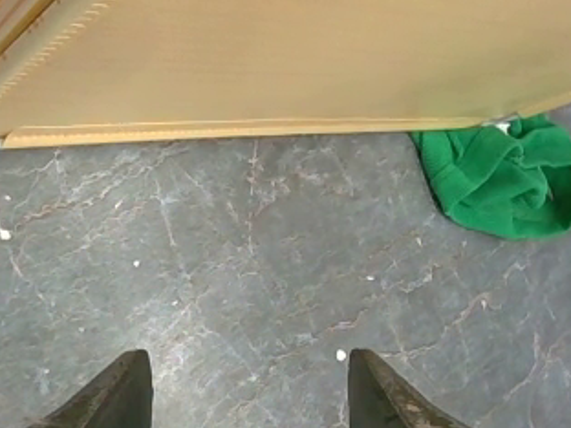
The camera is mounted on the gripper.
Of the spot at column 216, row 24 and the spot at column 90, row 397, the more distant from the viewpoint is the spot at column 216, row 24.
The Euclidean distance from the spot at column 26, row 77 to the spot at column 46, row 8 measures 4.0 cm.
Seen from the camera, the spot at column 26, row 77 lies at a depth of 21.0 cm.
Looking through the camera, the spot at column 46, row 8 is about 17.5 cm away.
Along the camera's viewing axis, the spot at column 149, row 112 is 28.4 cm out.
